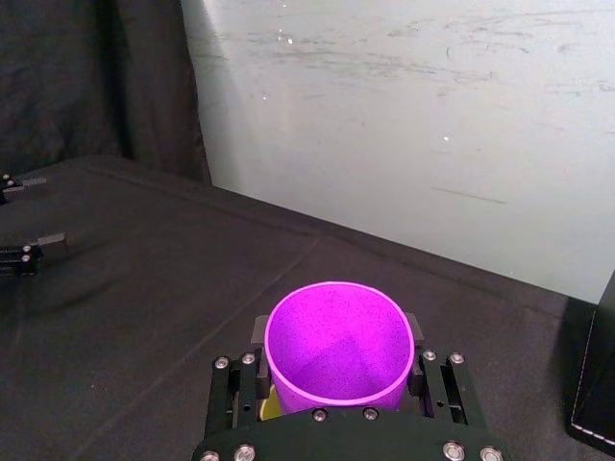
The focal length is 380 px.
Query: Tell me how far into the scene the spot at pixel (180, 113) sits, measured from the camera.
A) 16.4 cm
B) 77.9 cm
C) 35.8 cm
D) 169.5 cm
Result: B
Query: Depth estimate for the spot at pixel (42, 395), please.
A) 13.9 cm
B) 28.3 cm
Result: B
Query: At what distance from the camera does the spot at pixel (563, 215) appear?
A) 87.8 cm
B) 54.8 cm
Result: B
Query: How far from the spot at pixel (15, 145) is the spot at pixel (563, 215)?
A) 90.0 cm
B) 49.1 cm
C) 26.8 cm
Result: A
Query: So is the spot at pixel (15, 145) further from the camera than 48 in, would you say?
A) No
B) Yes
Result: A
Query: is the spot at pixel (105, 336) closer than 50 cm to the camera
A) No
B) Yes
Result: B
